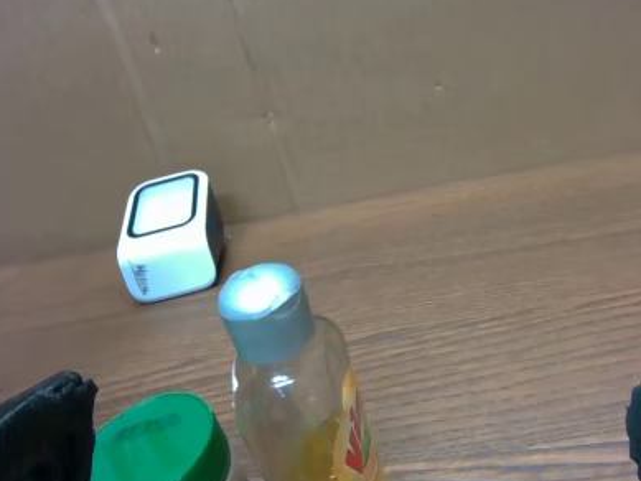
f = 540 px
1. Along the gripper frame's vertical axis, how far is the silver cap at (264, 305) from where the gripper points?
1.4 in down
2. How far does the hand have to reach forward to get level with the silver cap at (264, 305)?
3.2 in
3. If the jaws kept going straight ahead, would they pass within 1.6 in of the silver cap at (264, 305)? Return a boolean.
false
